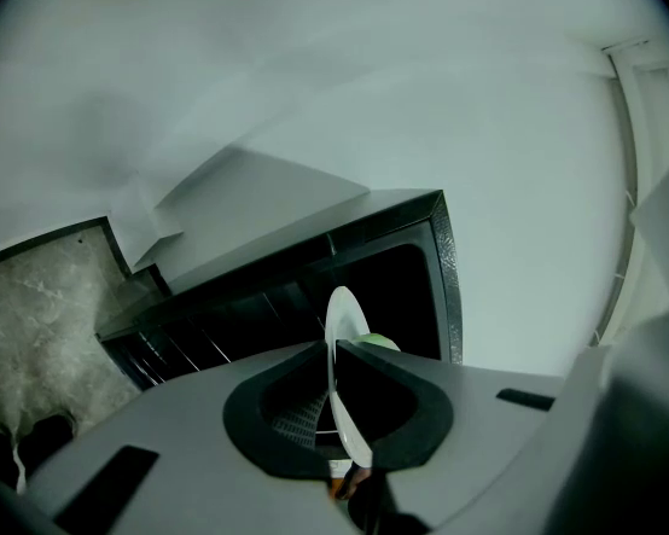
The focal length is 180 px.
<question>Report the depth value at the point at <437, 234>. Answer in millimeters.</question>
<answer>149mm.</answer>
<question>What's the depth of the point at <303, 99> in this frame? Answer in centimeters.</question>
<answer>32.0cm.</answer>
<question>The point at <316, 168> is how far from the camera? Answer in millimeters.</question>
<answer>408mm.</answer>
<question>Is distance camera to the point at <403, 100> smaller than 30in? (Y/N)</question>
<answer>Y.</answer>
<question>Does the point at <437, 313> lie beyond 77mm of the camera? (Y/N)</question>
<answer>Y.</answer>
